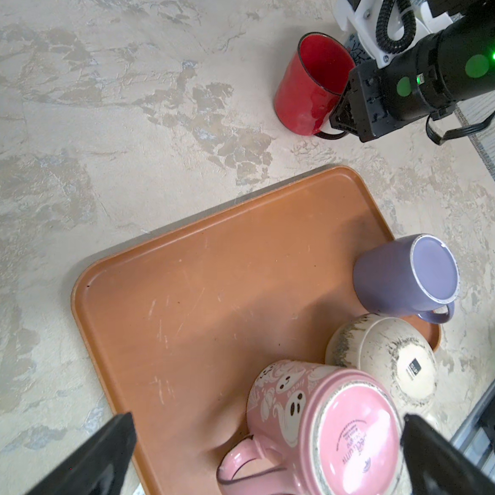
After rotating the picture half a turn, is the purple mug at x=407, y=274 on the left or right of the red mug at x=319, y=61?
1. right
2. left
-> 2
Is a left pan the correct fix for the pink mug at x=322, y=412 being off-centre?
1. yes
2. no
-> 2
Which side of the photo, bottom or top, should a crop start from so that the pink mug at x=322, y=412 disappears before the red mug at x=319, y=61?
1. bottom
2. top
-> 1
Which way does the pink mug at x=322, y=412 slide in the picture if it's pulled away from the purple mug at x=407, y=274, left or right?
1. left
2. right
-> 1
